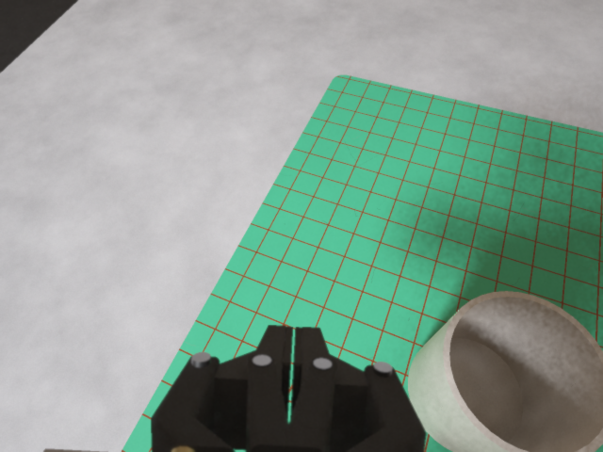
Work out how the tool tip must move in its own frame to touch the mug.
Right: 14.0 centimeters, then down: 8.3 centimeters, then forward: 11.3 centimeters
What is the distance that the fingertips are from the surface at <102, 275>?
24.9 centimeters
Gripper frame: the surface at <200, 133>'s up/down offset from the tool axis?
Up: 8.4 centimeters
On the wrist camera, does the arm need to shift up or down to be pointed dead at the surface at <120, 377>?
Down
